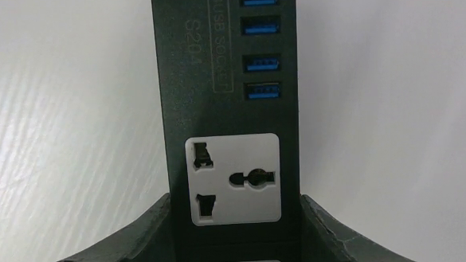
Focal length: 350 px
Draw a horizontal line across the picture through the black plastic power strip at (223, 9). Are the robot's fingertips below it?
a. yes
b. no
a.
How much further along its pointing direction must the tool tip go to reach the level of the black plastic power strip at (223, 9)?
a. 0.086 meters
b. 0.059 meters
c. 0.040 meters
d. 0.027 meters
d.
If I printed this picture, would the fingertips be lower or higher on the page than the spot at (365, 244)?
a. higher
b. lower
a.
